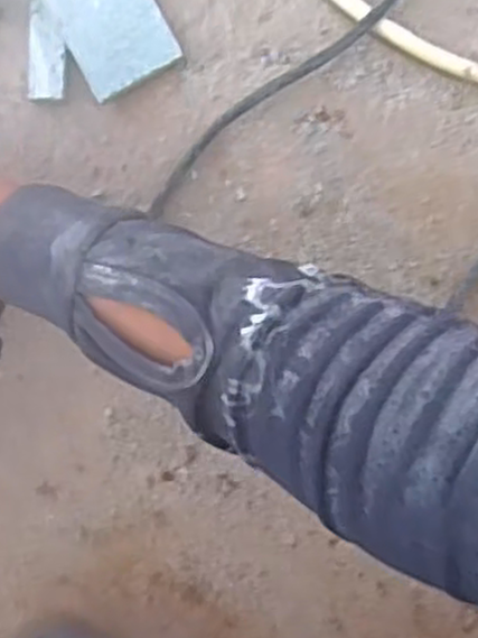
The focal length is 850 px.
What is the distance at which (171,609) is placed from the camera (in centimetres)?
48.6

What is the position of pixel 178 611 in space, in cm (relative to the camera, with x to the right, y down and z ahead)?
(-3.5, 17.1, 48.7)

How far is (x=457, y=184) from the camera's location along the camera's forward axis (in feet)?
1.587

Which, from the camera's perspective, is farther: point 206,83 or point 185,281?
point 206,83

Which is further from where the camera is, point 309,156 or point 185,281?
point 309,156

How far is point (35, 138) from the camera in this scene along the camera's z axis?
0.474 meters

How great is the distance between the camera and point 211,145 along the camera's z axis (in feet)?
1.554

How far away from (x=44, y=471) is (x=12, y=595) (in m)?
0.078

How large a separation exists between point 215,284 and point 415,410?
74 mm

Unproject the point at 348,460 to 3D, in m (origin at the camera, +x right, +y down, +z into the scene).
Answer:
(0.032, 0.043, 0.258)

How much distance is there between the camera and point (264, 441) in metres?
0.273

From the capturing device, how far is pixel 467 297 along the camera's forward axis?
0.484 metres

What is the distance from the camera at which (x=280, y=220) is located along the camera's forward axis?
478 millimetres

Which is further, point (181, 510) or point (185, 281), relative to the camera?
point (181, 510)

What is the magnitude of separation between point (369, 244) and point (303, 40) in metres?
0.114

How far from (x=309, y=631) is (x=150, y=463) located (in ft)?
0.443

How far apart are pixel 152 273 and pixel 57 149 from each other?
8.82 inches

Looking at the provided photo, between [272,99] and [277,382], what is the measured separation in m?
0.250

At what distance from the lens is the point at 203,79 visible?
1.554 ft

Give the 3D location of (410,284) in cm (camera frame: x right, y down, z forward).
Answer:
(9.1, -1.8, 47.9)

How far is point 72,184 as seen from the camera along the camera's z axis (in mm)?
473
